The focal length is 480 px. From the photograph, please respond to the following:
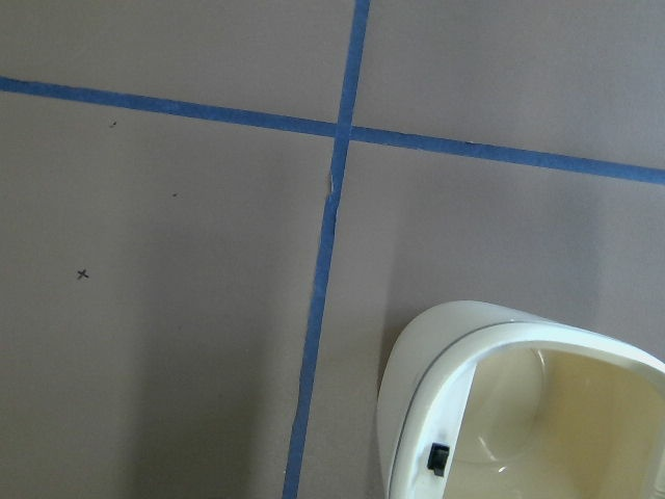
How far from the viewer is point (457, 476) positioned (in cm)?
33.5

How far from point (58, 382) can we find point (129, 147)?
0.174m

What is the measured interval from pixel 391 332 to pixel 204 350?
0.133 meters

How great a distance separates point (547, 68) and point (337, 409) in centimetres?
28.0

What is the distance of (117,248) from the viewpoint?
0.338 metres

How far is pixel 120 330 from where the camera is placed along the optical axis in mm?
340

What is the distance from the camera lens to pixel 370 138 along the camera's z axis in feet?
1.101

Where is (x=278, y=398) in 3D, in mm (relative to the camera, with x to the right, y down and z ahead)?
(-39, 107, 340)

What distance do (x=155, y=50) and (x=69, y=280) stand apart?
173mm

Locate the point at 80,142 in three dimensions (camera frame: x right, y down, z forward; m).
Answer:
(-0.178, -0.074, 0.337)

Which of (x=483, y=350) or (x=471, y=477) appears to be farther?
(x=471, y=477)

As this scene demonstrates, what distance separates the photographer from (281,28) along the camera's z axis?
0.335 metres

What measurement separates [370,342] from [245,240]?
0.113 m

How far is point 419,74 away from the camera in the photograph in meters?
0.335

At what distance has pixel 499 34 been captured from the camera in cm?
33.4

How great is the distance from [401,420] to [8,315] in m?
0.292

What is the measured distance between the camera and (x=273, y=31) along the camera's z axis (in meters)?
0.335

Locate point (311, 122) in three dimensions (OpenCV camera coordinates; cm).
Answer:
(-1.6, -8.8, 33.6)

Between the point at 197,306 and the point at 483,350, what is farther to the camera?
the point at 197,306

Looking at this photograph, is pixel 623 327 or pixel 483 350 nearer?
pixel 483 350

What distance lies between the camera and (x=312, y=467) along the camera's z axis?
1.119ft
